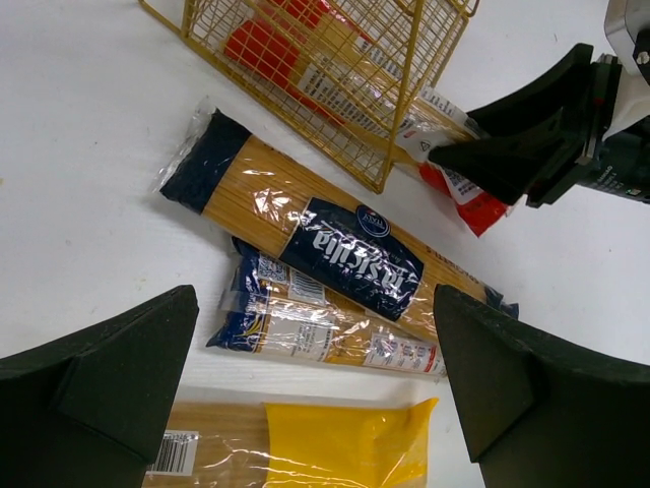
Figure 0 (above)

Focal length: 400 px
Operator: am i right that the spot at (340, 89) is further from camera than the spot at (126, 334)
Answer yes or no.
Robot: yes
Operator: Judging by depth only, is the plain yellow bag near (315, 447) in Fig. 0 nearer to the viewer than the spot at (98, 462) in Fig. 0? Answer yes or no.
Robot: no
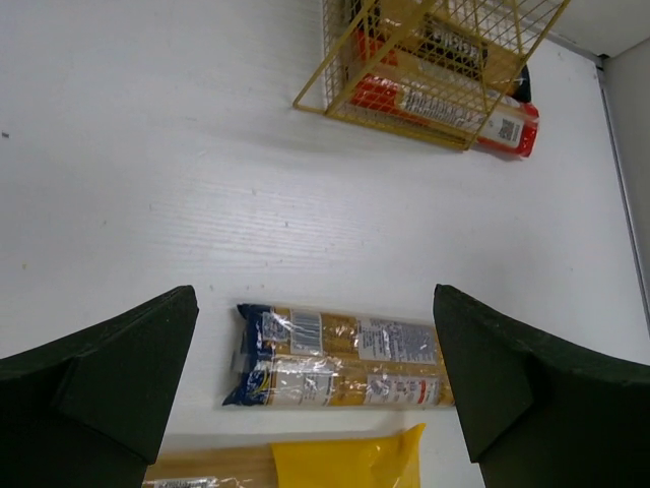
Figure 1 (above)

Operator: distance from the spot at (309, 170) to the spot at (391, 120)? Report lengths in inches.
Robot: 4.9
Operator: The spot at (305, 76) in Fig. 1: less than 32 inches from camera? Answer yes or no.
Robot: yes
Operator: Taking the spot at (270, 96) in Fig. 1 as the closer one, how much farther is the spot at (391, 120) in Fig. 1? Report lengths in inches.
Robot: 2.4
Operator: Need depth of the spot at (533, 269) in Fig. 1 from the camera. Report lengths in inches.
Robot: 20.5
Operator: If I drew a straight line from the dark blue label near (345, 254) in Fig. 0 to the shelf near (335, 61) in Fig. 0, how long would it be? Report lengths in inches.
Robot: 5.6
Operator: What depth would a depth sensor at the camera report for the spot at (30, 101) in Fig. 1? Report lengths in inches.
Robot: 11.4
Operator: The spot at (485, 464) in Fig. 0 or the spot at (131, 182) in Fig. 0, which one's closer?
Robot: spot at (485, 464) in Fig. 0
